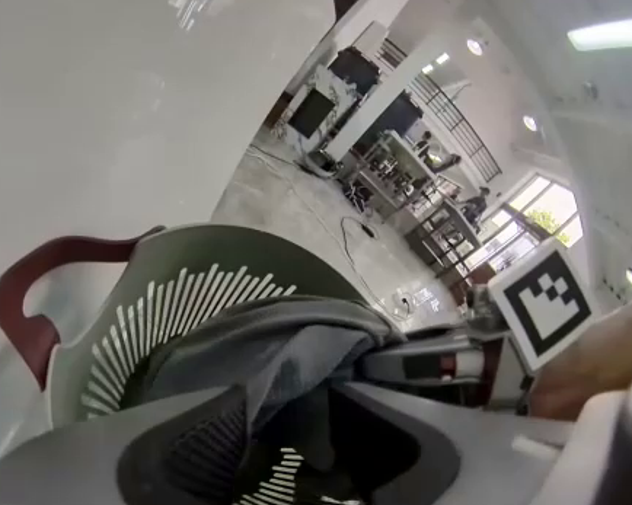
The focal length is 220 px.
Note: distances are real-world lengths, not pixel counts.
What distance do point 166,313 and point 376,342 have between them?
248 mm

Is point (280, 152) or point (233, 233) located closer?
point (233, 233)

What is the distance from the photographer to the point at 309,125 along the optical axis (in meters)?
2.006

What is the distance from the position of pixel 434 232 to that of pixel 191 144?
2.966 meters

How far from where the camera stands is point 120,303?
0.135 m

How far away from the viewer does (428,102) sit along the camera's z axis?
650.2 centimetres

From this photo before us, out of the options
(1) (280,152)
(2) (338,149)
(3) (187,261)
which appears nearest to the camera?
(3) (187,261)

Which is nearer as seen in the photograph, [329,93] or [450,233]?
[329,93]

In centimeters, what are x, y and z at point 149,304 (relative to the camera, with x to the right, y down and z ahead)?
(-17.4, 5.2, 18.6)

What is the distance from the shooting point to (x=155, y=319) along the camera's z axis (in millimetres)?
213

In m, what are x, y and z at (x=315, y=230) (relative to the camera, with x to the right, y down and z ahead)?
(-0.003, -0.112, 1.125)

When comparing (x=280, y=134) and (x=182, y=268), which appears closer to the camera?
(x=182, y=268)

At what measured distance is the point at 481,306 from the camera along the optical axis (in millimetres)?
166

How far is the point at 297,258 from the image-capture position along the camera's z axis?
0.283 m

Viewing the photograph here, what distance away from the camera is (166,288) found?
20.1cm

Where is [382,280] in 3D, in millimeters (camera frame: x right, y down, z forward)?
(407, 164, 1329)

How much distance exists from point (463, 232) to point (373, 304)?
91.10 inches

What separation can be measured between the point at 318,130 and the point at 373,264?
143.2 centimetres

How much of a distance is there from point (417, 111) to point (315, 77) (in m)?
1.411

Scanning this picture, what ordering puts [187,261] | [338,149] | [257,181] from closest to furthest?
[187,261] → [257,181] → [338,149]

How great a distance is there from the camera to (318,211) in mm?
1339

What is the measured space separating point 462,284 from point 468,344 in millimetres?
3816

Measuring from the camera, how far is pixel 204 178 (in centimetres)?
27.5
